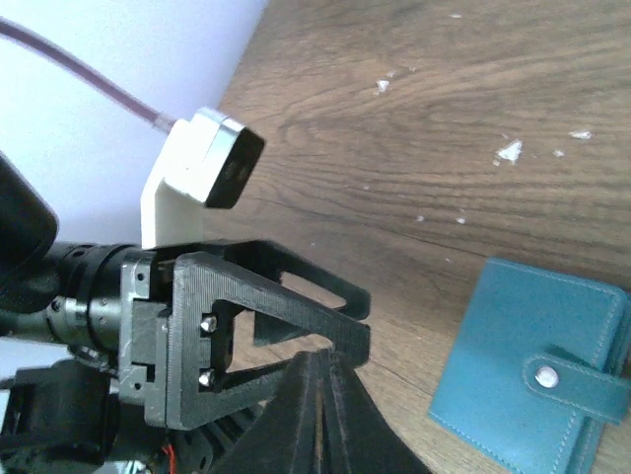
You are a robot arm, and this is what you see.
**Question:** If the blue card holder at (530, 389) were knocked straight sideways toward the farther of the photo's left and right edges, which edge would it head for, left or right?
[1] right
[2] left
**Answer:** 2

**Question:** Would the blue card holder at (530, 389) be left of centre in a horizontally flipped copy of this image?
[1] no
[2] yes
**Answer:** 2

